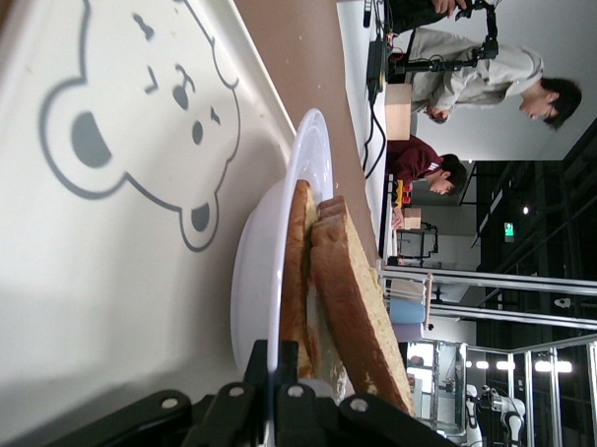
<question>Is the spot at pixel (x=176, y=375) nearer the camera than the spot at pixel (x=372, y=65), or is it the reverse?</question>
<answer>The spot at pixel (x=176, y=375).</answer>
<question>What depth would a depth sensor at the camera report for the spot at pixel (x=15, y=15)? (in centimetres) No need to be exact.</question>
<answer>About 9 cm.</answer>
<question>Measure how far the spot at pixel (x=15, y=15) and the spot at pixel (x=276, y=355) are from each other. (in centimetres) No need to be exact.</question>
<answer>About 12 cm.</answer>
<question>Tell me the distance from the camera to the spot at pixel (x=276, y=355). (in centimetres) No need to be exact.</question>
<answer>About 13 cm.</answer>
<question>camera to the spot at pixel (x=109, y=153) distance pls
(in centimetres) No need to be exact.</question>
<answer>About 13 cm.</answer>
<question>How far back from the lens is the spot at pixel (x=54, y=22)? (in centimetres) No need to be exact.</question>
<answer>About 11 cm.</answer>
<question>How far does the camera sit from the spot at pixel (x=119, y=376)? (in centimetres) No need to be exact.</question>
<answer>About 13 cm.</answer>
